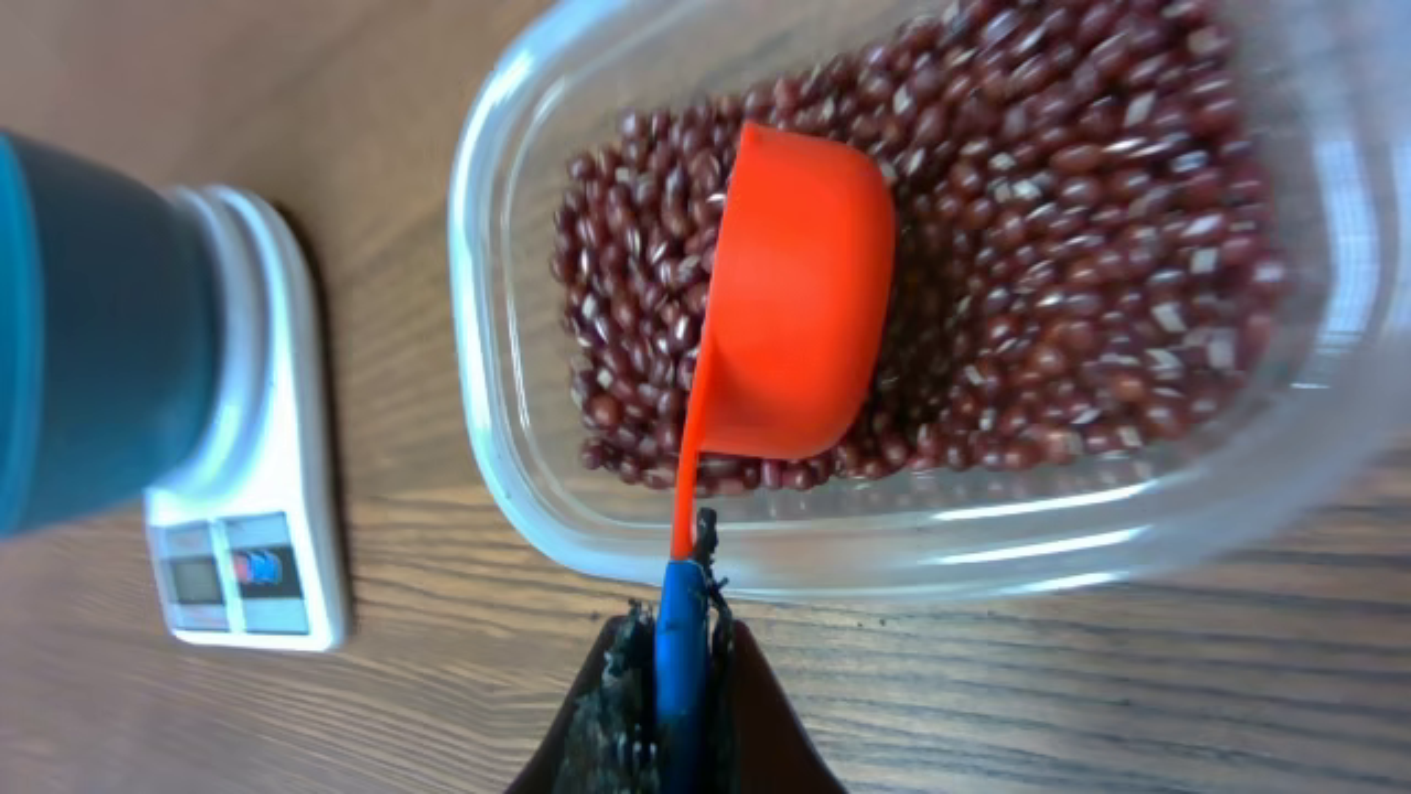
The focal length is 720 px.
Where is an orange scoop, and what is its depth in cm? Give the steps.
Pixel: (801, 279)
Endpoints: (702, 339), (871, 370)
Apparent span = sqrt((871 - 702)^2 + (370 - 339)^2) = 172 px
Physical span ≈ 3.1 cm
Distance from the camera = focal length * physical span / apparent span = 720 * 3.1 / 172 = 13.0 cm
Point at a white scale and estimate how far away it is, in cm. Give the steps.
Pixel: (243, 532)
Endpoints: (208, 189), (255, 648)
Apparent span = sqrt((255 - 208)^2 + (648 - 189)^2) = 461 px
Physical span ≈ 21.3 cm
Distance from the camera = focal length * physical span / apparent span = 720 * 21.3 / 461 = 33.3 cm
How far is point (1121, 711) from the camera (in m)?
0.151
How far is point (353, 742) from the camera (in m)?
0.312
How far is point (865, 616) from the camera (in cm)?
18.3
